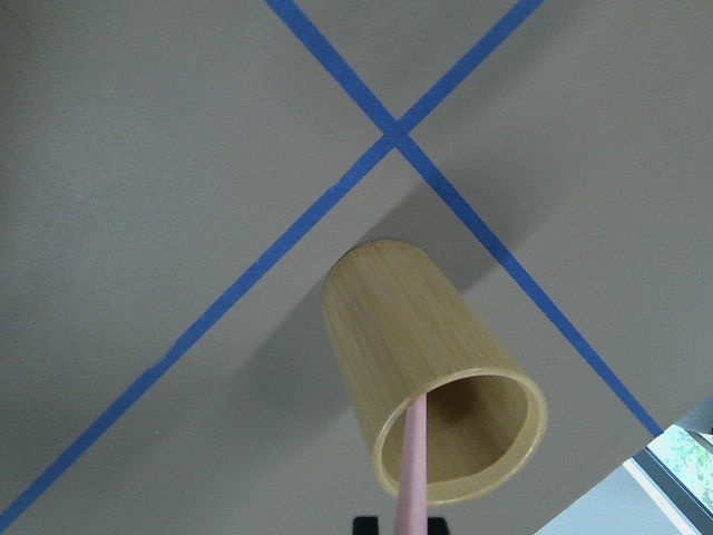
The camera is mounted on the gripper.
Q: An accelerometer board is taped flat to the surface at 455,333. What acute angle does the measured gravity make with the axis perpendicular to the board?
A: 90 deg
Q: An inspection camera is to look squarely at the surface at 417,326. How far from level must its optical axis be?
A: 0 deg
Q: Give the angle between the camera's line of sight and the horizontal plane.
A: 60 deg
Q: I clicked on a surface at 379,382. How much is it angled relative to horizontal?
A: 89 deg
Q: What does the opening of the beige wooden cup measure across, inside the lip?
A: 7.4 cm
